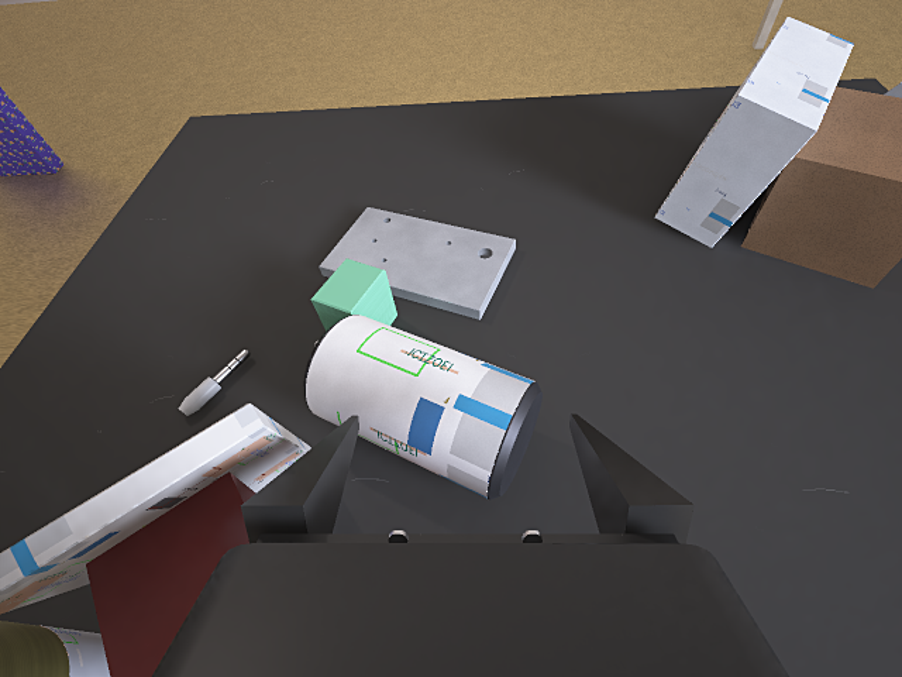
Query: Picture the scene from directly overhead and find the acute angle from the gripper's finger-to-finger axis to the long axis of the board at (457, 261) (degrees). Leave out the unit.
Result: 23
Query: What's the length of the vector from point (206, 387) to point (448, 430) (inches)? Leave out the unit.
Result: 7.3
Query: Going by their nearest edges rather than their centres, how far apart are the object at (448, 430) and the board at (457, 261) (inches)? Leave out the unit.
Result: 2.2
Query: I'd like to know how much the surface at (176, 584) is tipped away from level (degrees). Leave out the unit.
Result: 0
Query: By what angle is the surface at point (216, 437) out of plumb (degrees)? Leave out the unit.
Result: 66
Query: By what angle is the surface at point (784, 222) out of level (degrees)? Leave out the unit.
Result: 90
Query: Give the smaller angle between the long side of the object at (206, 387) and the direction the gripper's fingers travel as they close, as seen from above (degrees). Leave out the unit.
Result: 57
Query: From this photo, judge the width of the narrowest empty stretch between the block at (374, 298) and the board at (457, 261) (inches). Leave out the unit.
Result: 0.6
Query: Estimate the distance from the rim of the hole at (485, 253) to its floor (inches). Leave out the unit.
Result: 0.3
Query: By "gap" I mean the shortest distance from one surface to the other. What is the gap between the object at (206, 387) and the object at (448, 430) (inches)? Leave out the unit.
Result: 3.2
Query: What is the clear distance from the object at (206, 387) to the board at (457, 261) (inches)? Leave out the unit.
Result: 3.4
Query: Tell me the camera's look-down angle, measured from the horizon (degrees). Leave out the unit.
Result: 53
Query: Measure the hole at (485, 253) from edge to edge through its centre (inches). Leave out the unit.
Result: 0.5
